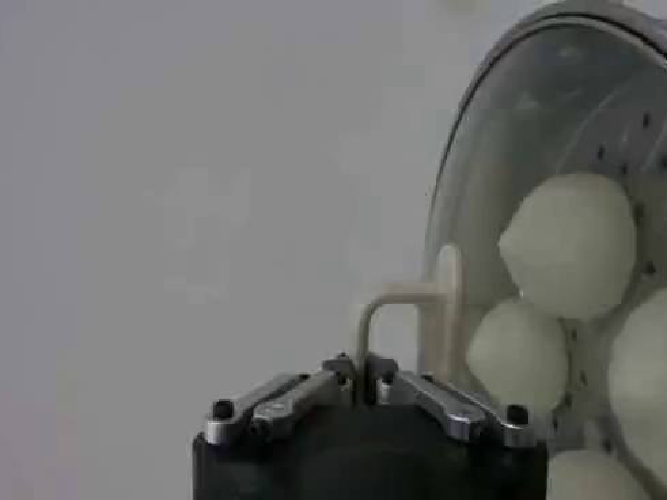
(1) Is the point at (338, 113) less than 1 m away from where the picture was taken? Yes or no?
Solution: Yes
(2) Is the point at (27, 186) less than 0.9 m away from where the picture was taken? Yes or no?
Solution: Yes
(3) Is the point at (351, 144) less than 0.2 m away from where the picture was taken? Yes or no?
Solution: No
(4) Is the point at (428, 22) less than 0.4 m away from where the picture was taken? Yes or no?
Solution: No
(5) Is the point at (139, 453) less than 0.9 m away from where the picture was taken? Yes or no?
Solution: Yes
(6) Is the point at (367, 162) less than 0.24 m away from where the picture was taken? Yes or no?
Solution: No
